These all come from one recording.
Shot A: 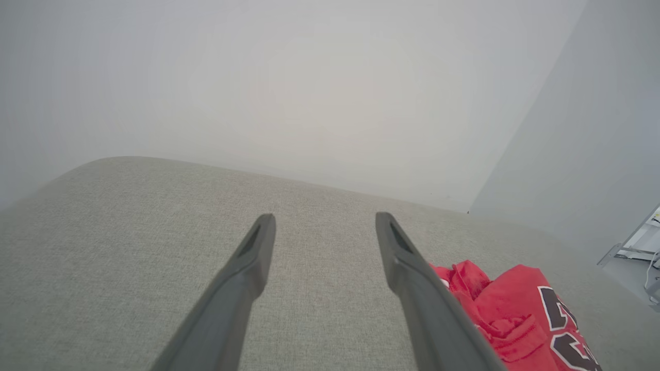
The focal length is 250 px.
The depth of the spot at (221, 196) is 13.6 inches.
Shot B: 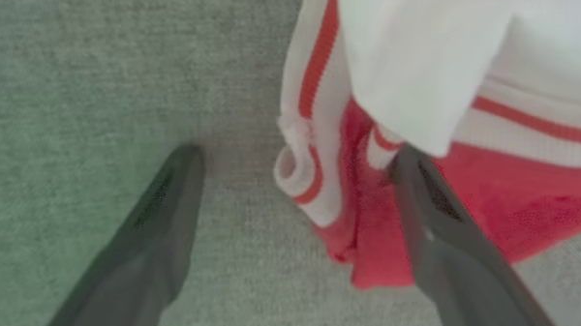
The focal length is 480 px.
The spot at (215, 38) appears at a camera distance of 3.6 inches.
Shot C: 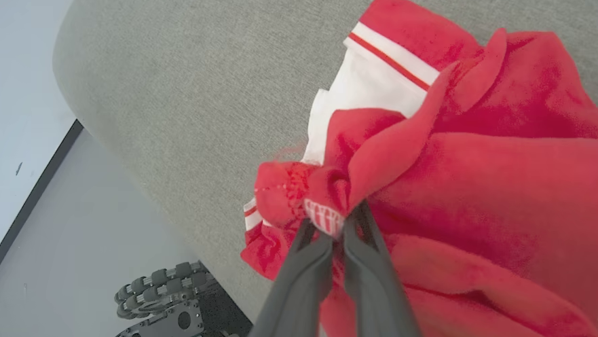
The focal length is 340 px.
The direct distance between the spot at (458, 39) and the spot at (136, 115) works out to 12.1 inches.
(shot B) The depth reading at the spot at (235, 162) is 4.2 inches.
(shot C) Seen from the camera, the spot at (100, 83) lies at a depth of 15.5 inches.
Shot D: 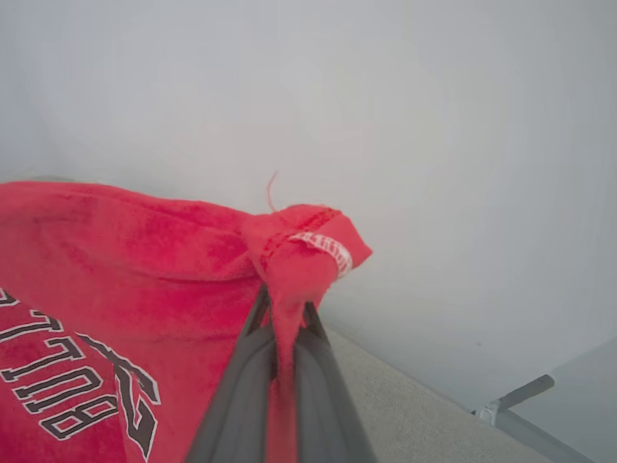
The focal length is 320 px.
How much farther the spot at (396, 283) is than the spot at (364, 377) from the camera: 3.5 inches.
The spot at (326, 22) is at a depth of 12.6 inches.
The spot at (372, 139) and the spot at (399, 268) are 7.9 inches apart.
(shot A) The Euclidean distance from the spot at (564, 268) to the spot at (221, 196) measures 20.5 inches.
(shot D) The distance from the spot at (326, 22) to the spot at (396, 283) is 14.1 inches.
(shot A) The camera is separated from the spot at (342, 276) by 10.5 inches.
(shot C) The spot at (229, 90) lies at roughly 11.0 inches from the camera.
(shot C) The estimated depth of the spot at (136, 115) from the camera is 13.8 inches.
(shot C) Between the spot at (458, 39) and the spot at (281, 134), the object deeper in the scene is the spot at (281, 134).
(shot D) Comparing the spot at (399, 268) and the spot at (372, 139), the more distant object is the spot at (399, 268).
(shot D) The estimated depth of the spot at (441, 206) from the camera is 16.6 inches.
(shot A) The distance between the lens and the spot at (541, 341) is 7.7 inches.
